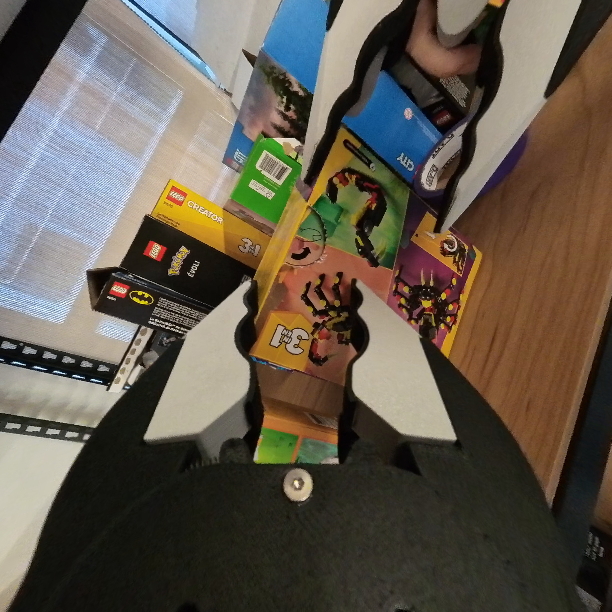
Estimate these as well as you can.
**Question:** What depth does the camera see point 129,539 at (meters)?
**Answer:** ~0.044 m

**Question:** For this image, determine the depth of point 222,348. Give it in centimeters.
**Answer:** ~8.8 cm

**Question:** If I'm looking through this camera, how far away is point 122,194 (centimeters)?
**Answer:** ~55.1 cm

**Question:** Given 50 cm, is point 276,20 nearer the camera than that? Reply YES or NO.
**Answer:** YES

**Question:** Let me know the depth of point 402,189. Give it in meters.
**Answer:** ~0.170 m

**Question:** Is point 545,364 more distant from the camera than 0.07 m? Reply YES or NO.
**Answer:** YES

